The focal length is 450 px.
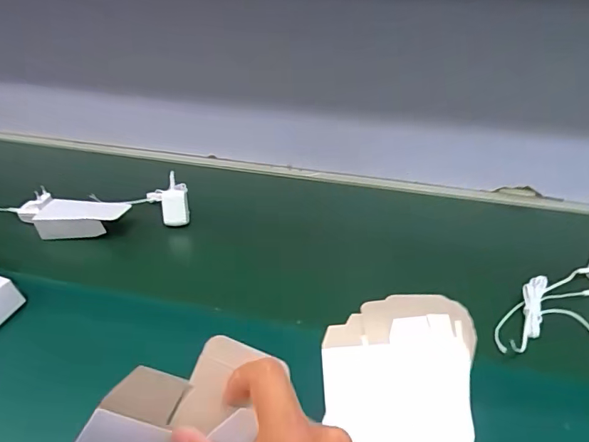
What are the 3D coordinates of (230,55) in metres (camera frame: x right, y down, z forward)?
(-0.133, -0.347, 0.951)

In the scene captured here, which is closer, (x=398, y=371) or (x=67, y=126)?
(x=398, y=371)

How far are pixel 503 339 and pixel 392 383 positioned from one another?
0.260 m

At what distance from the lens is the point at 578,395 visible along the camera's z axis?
1.614ft

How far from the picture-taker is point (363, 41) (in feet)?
2.786

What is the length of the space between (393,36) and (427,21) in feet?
0.231

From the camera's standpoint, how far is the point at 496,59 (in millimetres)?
845

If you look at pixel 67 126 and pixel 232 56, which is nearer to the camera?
pixel 232 56

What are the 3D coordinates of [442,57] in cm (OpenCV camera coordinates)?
(28.9, -31.8, 86.2)

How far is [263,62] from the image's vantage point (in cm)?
94.5

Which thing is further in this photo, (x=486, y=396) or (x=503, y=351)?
(x=503, y=351)

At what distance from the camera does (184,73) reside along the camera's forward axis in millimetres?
1015

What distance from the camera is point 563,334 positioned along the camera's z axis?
0.566m

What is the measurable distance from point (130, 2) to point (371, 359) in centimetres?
83.0

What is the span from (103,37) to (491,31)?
799mm

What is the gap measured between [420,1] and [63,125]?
0.882 m

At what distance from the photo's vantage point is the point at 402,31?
0.819 meters

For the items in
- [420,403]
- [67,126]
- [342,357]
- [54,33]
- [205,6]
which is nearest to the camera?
[420,403]

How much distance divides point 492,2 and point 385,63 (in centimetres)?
22.8

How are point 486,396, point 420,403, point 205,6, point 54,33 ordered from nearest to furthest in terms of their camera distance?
point 420,403, point 486,396, point 205,6, point 54,33

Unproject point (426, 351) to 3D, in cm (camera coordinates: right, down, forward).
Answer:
(11.7, 11.5, 39.3)

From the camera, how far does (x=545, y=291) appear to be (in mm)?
609

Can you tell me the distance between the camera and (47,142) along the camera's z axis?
1132 millimetres
